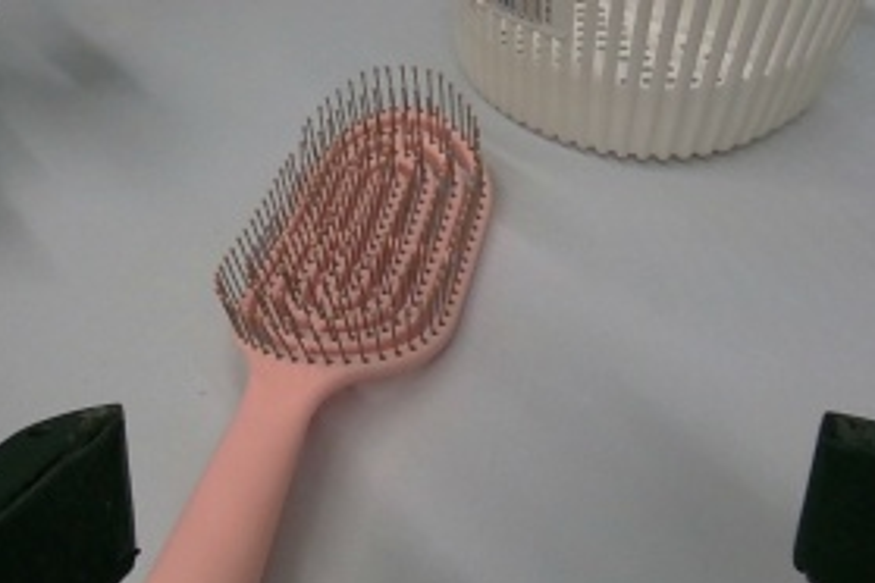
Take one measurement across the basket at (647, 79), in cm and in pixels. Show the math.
Actual size ~ 12.3 cm
Edges: (471, 79), (823, 79)
Size in the image = 823 - 471 = 352 px
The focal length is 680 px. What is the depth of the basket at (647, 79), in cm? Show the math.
Distance = focal length * actual size / size in the image = 680 * 12.3 / 352 = 23.8 cm
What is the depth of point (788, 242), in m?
0.217
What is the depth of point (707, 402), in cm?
18.7
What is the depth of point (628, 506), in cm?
17.3
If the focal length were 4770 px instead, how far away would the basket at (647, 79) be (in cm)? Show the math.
Distance = focal length * actual size / size in the image = 4770 * 12.3 / 352 = 166.7 cm
